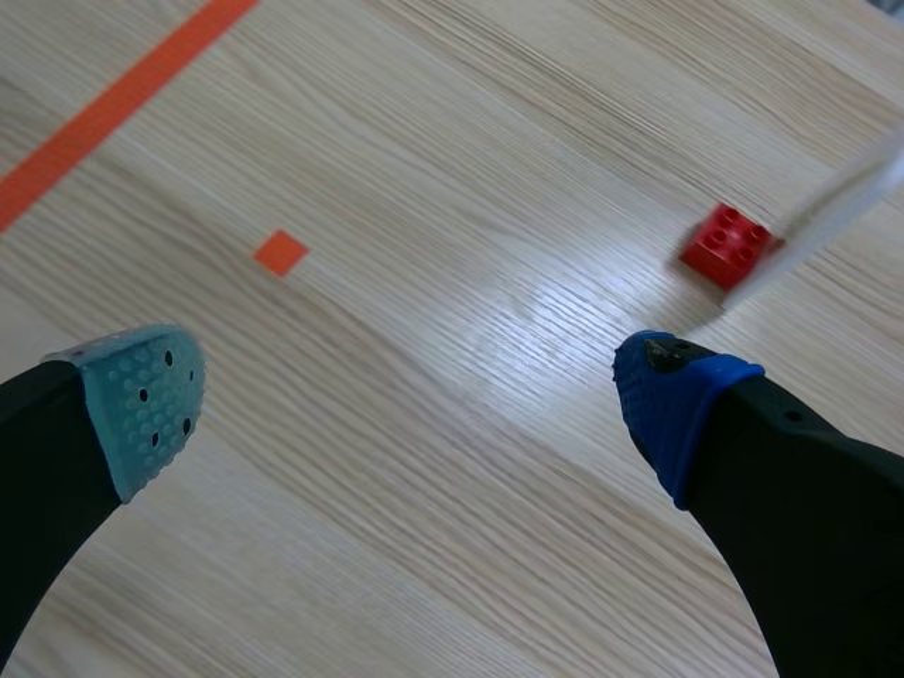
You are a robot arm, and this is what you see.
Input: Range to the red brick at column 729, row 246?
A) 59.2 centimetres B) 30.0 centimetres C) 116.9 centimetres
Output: B) 30.0 centimetres
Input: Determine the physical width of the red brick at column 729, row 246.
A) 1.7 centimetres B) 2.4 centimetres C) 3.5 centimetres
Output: C) 3.5 centimetres
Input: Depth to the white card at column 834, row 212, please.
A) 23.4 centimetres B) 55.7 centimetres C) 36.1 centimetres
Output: A) 23.4 centimetres
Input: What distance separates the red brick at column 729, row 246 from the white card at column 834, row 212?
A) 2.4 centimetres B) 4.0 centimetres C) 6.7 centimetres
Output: C) 6.7 centimetres
